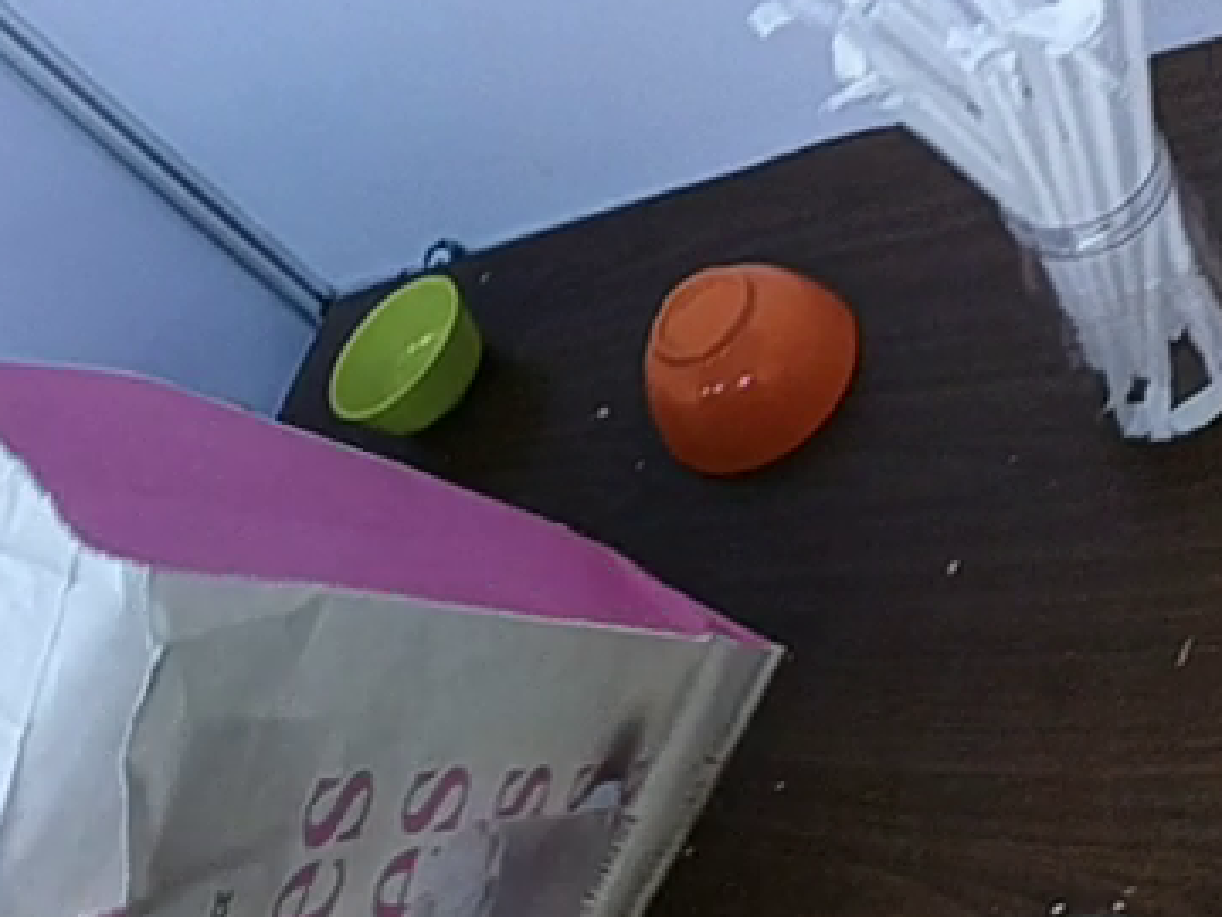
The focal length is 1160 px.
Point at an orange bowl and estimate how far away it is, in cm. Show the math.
Location: (751, 344)
Edge pixels: (646, 370), (853, 370)
Span in the image = 853 - 646 = 207 px
True span ≈ 10.2 cm
Depth = focal length · true span / span in the image = 1160 · 10.2 / 207 = 57.2 cm
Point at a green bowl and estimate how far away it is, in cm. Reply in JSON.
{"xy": [412, 327], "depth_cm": 78.8}
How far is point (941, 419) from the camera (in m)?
0.500
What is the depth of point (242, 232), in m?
0.968
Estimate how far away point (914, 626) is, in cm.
44.8
